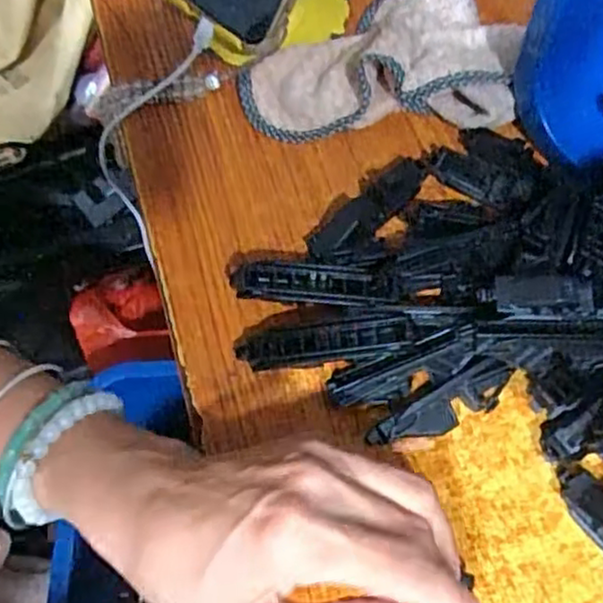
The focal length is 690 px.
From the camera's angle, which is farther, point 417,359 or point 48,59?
point 48,59

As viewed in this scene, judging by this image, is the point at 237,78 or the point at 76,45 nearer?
the point at 237,78

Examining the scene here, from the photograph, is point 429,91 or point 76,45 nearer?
point 429,91

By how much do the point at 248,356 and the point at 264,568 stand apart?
0.112m

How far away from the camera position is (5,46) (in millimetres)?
764

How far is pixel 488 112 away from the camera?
0.365 meters

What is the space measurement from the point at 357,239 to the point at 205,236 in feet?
0.258

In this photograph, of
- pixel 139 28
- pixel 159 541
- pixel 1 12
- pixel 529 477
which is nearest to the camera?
pixel 159 541

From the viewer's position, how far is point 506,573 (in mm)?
285

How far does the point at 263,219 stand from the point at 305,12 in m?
0.156

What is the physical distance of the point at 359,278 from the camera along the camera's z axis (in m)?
0.327

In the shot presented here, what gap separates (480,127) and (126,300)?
1.749 feet

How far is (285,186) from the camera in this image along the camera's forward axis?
365 mm

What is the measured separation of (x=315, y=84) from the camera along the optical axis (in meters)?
0.380

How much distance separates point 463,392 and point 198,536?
132 mm

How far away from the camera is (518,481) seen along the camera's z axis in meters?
0.301

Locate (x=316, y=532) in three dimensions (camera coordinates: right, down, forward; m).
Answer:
(0.005, 0.073, 0.221)

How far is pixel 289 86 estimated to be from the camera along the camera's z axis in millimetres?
382

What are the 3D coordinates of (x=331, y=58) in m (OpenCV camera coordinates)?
(0.017, -0.138, 0.386)

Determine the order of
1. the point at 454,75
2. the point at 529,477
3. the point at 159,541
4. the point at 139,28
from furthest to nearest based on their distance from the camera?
the point at 139,28 > the point at 454,75 > the point at 529,477 > the point at 159,541

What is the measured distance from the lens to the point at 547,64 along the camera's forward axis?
0.346 metres

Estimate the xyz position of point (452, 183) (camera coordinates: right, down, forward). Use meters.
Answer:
(0.080, -0.063, 0.363)
